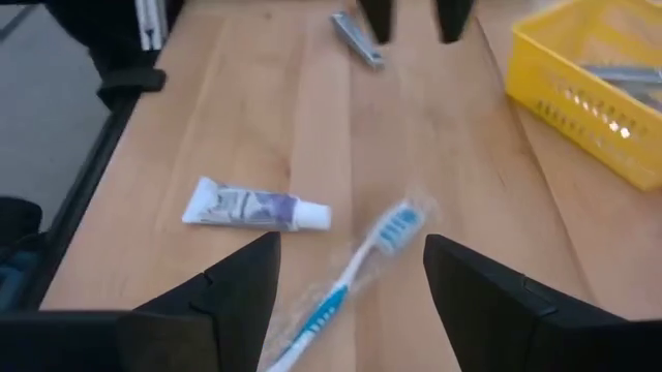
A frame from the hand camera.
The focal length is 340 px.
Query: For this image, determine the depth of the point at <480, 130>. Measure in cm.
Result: The depth is 26.6 cm.
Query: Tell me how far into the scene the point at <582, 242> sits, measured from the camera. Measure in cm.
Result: It's 21.0 cm away.
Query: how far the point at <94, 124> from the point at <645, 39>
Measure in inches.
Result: Roughly 18.2 in in a straight line.
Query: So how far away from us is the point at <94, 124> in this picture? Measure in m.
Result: 0.296 m, roughly.
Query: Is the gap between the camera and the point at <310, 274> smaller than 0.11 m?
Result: no
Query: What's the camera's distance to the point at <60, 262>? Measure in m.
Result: Close to 0.222 m.
